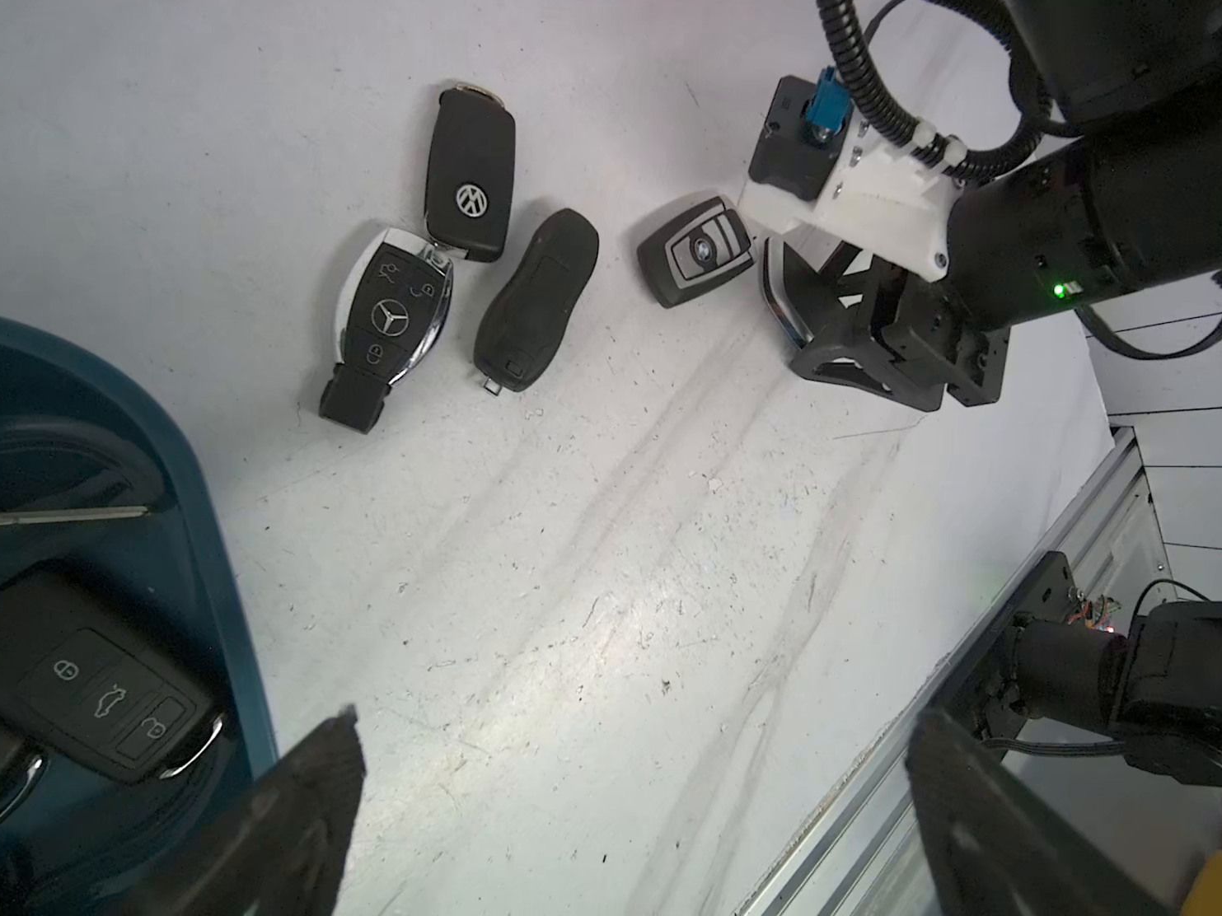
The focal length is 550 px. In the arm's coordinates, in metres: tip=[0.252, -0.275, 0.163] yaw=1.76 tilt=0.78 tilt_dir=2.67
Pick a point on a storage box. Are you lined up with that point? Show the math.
Storage box: pixel (207, 532)
Where the gripper would land if lowered vertically: (433, 603)
Error right in the image ≈ -0.067 m
Error up in the image ≈ 0.031 m
Image right, in the arm's axes = (cos(yaw), sin(yaw)) = (cos(1.76), sin(1.76)) = (-0.188, 0.982)
Image up, in the arm's axes = (-sin(yaw), cos(yaw)) = (-0.982, -0.188)
Move = error right * image right + error up * image up = -0.067 * (-0.188, 0.982) + 0.031 * (-0.982, -0.188) = (-0.018, -0.072) m
Target = tip + move = (0.252, -0.275) + (-0.018, -0.072) = (0.234, -0.347) m
Length of the move = sqrt((-0.018)^2 + (-0.072)^2) = 0.074 m
Lined up (within 0.02 m)? 0.074 >= 0.02, so no
